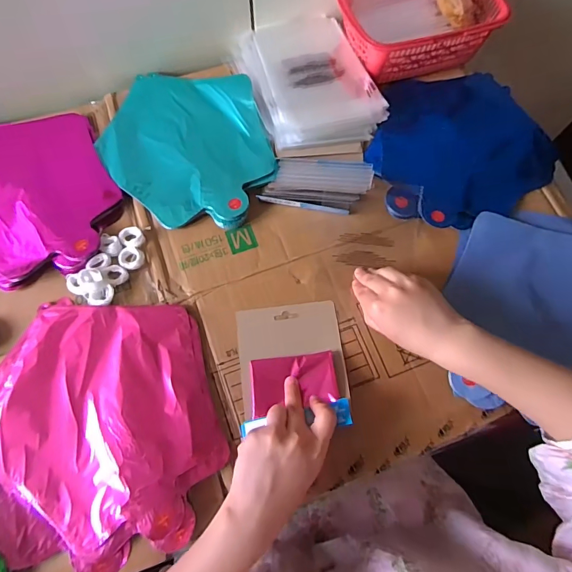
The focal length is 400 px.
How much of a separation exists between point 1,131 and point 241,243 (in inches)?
14.38

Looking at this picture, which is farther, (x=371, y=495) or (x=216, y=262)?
(x=371, y=495)

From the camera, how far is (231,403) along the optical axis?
1.419ft

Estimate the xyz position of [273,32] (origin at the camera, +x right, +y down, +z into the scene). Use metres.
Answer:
(-0.019, -0.380, 0.600)

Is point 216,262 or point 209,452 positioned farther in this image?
point 216,262

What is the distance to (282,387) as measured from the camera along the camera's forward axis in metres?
0.428

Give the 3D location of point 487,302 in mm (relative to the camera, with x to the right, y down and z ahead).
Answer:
(236, 19, 469)

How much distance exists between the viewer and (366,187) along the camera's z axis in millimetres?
500

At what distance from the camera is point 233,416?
1.405 ft

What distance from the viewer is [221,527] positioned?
336 mm

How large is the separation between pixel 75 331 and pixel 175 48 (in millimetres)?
440

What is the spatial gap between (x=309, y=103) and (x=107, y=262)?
12.91 inches

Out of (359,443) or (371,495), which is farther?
(371,495)

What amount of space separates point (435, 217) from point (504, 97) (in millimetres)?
247

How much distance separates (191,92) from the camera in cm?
56.2

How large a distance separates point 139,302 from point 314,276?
0.207 meters

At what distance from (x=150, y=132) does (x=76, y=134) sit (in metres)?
0.098

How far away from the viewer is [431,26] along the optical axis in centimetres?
59.2

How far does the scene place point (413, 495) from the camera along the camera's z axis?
54.7cm

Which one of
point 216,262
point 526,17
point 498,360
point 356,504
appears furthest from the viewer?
point 526,17

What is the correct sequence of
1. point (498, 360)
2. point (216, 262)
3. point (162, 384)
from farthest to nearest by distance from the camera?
point (216, 262)
point (162, 384)
point (498, 360)

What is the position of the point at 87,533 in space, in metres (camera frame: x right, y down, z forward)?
(-0.188, 0.235, 0.380)

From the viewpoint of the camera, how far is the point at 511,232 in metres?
0.500
